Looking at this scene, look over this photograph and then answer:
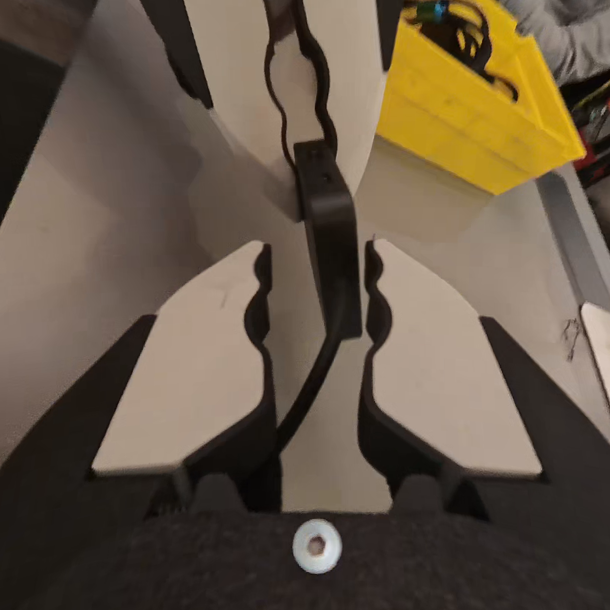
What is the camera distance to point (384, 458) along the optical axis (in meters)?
0.075

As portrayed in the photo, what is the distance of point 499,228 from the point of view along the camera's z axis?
45.9cm

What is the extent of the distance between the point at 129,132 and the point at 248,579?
26.5 centimetres

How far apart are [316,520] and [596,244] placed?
744 millimetres

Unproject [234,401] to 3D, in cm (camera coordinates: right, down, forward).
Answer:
(-1.3, 1.7, 7.4)

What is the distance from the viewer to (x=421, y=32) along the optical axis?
0.437 metres

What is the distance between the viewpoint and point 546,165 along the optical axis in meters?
0.421

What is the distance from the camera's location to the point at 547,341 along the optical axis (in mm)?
421

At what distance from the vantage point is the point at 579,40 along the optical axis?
91.3 cm

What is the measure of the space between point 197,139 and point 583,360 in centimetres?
47.0

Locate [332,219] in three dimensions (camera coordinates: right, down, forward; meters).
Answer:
(0.009, -0.026, 0.114)

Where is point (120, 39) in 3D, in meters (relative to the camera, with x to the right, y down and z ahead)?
(-0.130, -0.188, 0.268)

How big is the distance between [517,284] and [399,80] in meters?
0.259

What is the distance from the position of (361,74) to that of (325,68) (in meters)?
0.014

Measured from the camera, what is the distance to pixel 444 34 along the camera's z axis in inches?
16.41

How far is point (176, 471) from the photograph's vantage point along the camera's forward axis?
65mm

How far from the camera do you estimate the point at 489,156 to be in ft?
1.349
